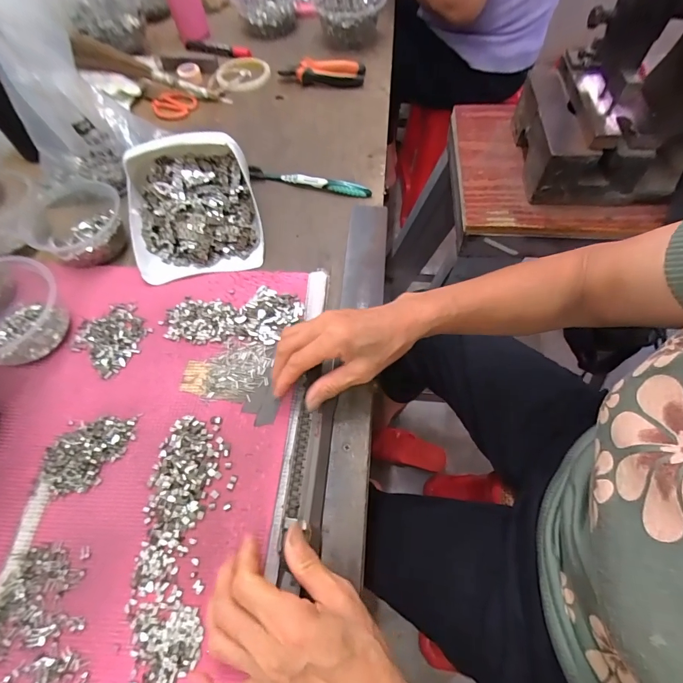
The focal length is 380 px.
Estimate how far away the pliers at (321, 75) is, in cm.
66.4
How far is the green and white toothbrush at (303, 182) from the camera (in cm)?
54.1
